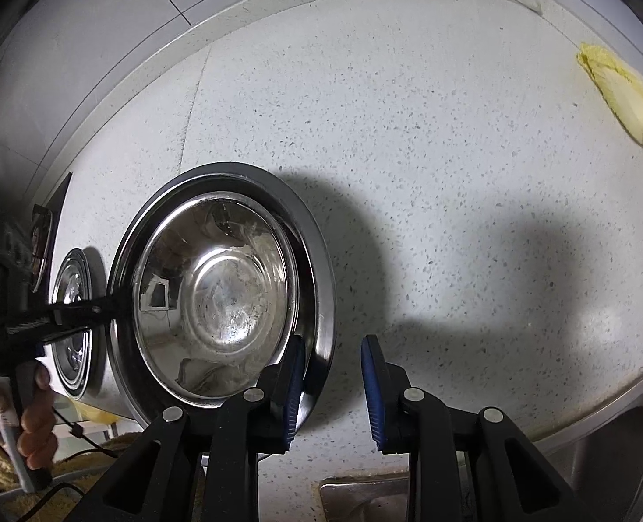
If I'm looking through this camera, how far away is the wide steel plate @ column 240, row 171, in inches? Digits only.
5.4
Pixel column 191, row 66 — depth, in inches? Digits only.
12.0
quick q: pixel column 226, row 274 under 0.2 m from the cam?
Yes.
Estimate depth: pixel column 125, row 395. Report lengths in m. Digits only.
0.127
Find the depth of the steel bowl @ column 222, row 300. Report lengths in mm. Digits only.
166
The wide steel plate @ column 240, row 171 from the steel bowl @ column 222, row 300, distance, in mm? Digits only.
82
